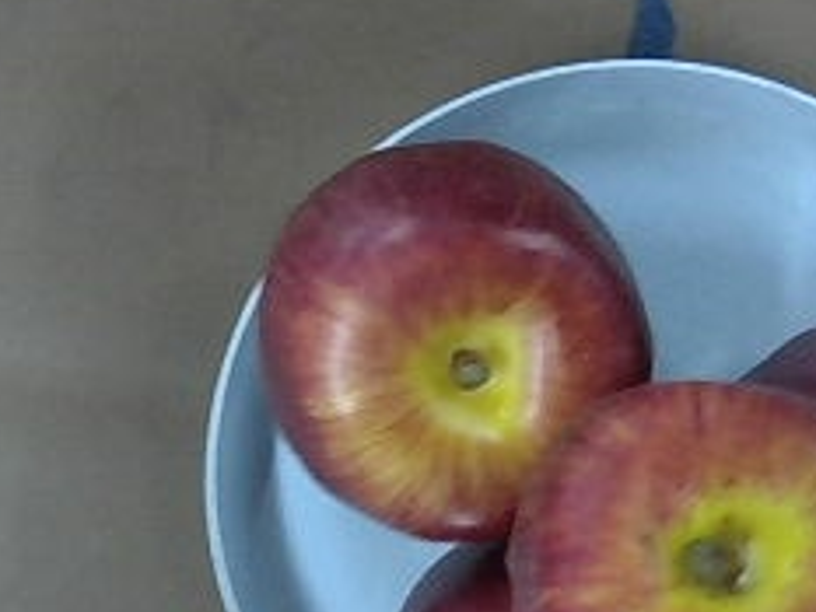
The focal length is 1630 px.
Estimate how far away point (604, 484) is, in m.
0.247
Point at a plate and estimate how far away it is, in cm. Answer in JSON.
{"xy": [768, 218], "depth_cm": 35.4}
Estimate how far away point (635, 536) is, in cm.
24.4
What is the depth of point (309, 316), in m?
0.296
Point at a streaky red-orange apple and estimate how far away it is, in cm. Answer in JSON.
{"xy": [450, 306], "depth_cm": 29.1}
